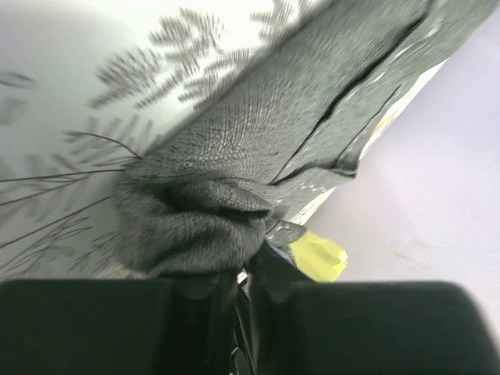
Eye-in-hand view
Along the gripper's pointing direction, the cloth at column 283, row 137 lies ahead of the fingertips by 0.011 meters.
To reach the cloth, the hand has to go right.
